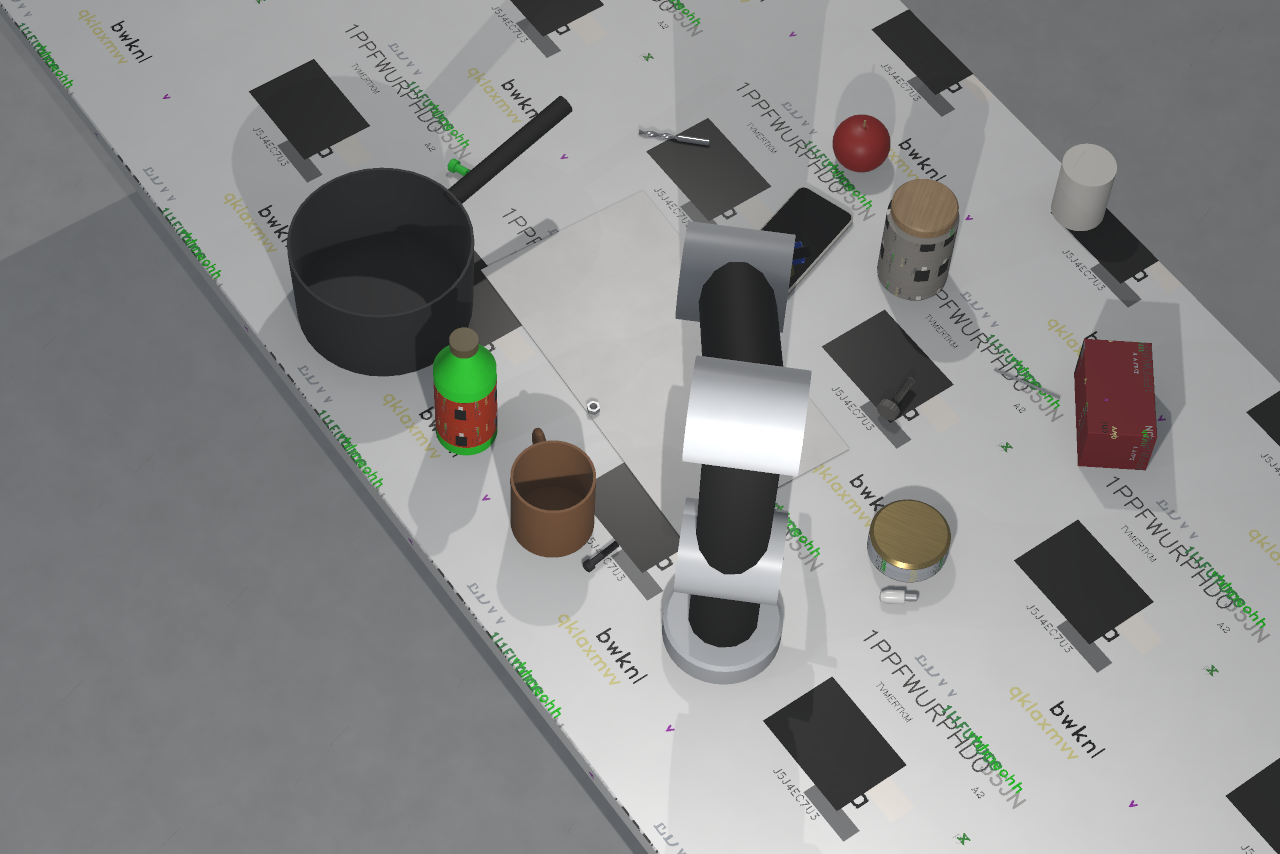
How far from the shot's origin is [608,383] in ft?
9.990

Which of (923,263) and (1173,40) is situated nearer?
(923,263)

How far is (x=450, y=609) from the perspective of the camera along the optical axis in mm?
3752

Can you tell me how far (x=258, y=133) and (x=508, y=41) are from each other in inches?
12.56

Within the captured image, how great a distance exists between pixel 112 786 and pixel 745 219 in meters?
1.136

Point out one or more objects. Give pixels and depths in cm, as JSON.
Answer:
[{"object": "bottle", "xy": [465, 394], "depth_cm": 289.2}, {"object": "can", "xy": [908, 540], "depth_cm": 291.0}]

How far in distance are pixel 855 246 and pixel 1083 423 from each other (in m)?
0.350

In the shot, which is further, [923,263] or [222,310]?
[222,310]

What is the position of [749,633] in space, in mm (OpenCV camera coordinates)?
(111, 208, 2830)

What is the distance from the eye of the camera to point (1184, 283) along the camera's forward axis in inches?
161.07

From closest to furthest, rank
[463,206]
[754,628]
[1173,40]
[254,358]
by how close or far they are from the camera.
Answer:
[754,628] < [463,206] < [254,358] < [1173,40]

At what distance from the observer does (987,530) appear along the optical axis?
9.716ft

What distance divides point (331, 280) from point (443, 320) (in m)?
0.175

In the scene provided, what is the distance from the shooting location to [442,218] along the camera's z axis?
121.41 inches

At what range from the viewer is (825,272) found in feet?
10.299

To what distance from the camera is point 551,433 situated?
3.009 m

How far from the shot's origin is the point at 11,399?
391.0 cm

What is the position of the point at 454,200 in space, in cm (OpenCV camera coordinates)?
(-20.1, -24.5, 303.5)
